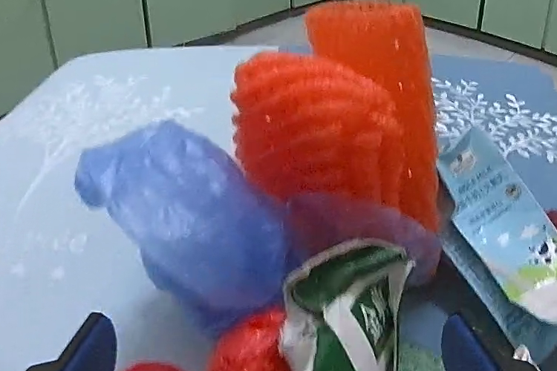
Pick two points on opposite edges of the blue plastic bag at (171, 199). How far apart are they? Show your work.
Physical size ~ 8.0 cm
Edge pixels: (112, 141), (276, 303)
Size in pixels = sqrt((276 - 112)**2 + (303 - 141)**2) = 231 px
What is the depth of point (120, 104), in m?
0.398
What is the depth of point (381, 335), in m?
0.162
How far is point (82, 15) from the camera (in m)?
1.493
